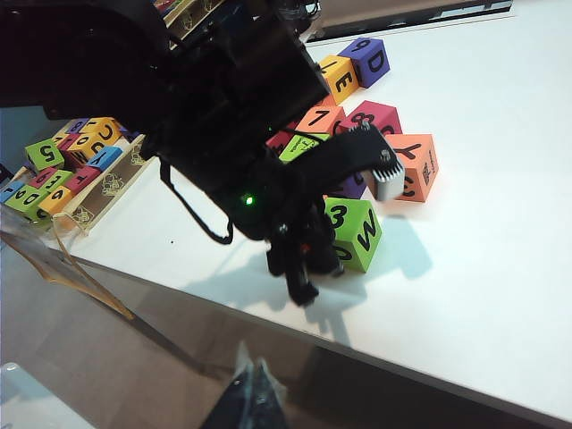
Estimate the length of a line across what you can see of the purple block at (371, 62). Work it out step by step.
Physical size ~ 6.8 cm
Opposite edges: (355, 40), (381, 76)
Apparent size = sqrt((381 - 355)**2 + (76 - 40)**2) = 44 px
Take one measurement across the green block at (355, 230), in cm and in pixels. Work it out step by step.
Physical size ~ 7.3 cm
Opposite edges: (348, 199), (366, 271)
Apparent size = sqrt((366 - 348)**2 + (271 - 199)**2) = 74 px
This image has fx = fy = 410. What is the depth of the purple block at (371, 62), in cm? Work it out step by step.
Depth = focal length * physical size / apparent size = 410 * 6.8 / 44 = 63.4 cm
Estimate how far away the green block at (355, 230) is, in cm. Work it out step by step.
Depth = focal length * physical size / apparent size = 410 * 7.3 / 74 = 40.4 cm
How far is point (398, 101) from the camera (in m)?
0.567
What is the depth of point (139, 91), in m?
0.222
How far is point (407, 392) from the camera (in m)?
1.002
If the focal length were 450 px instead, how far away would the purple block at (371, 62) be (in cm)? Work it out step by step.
Depth = focal length * physical size / apparent size = 450 * 6.8 / 44 = 69.5 cm
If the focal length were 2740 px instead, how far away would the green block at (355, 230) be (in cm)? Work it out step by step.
Depth = focal length * physical size / apparent size = 2740 * 7.3 / 74 = 270.3 cm
